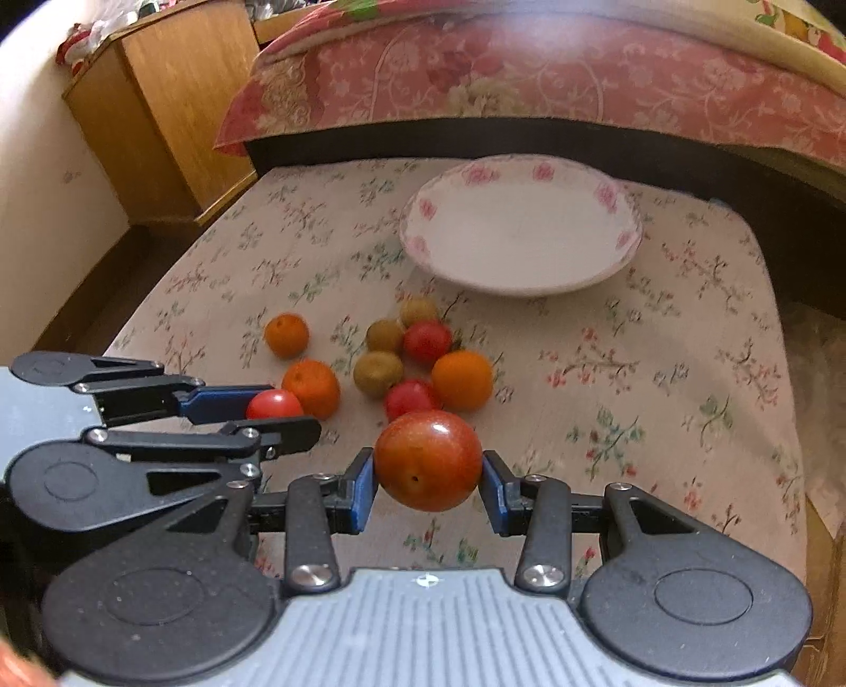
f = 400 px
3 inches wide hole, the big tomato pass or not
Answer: Yes.
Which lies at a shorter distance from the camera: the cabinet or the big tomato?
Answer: The closer one is the big tomato.
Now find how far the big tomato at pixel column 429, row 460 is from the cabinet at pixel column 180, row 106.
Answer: Straight line: 36.0 inches.
